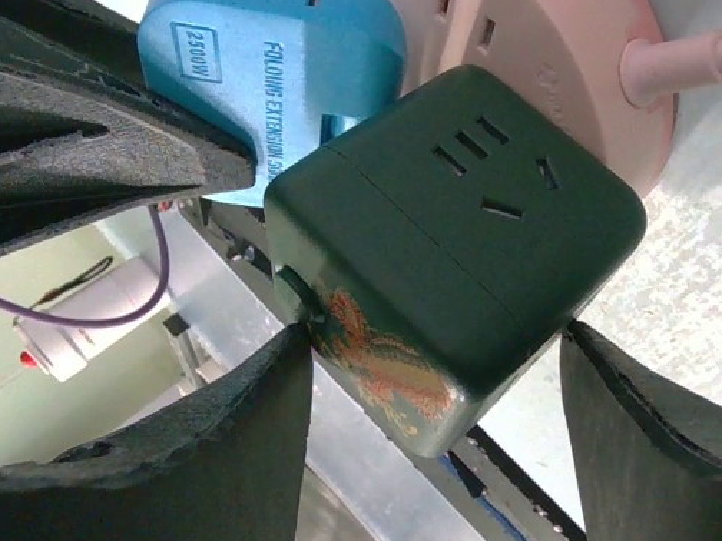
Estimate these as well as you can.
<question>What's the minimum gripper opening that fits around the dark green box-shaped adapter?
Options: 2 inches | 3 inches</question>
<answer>3 inches</answer>
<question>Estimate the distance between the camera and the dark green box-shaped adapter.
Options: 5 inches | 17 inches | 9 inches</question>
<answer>5 inches</answer>
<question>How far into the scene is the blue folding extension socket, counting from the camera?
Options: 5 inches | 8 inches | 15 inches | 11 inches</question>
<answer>5 inches</answer>
